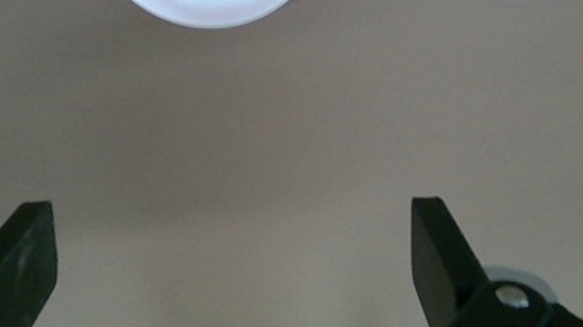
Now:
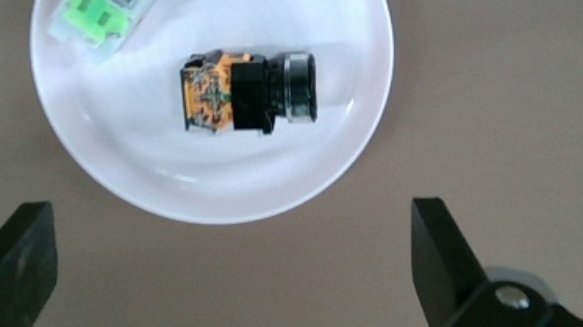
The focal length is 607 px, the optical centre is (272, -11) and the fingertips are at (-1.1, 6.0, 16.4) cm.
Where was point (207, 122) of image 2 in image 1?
out of view
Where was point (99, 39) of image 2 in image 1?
out of view
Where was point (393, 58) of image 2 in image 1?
out of view
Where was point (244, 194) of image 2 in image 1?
[223, 8]
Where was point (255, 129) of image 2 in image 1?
out of view
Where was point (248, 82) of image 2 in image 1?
out of view
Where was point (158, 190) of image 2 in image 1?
[165, 3]
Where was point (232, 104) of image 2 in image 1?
out of view
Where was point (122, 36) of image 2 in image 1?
out of view
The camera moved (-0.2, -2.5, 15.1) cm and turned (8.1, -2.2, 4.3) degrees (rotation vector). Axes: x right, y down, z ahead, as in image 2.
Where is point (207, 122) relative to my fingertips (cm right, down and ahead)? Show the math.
Match in image 1: out of view, so can't triangulate
Depth: about 30.3 cm
Right of the camera = (x - centre x) * depth / focal length = (207 - 272) * 30.3 / 607 = -3.2 cm
Down from the camera = (y - centre y) * depth / focal length = (122 - (-11)) * 30.3 / 607 = 6.6 cm
From the fingertips = (right, down, depth) - fingertips = (-3.2, 6.6, 30.3) - (-1.1, 6.0, 16.4) = (-2.1, 0.6, 13.9) cm
Between the fingers? no
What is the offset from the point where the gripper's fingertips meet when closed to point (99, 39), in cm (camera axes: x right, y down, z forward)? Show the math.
Match in image 1: out of view, so can't triangulate
Depth: about 29.8 cm
Right of the camera = (x - centre x) * depth / focal length = (99 - 272) * 29.8 / 607 = -8.5 cm
Down from the camera = (y - centre y) * depth / focal length = (39 - (-11)) * 29.8 / 607 = 2.5 cm
From the fingertips = (right, down, depth) - fingertips = (-8.5, 2.5, 29.8) - (-1.1, 6.0, 16.4) = (-7.4, -3.5, 13.4) cm
Between the fingers? no
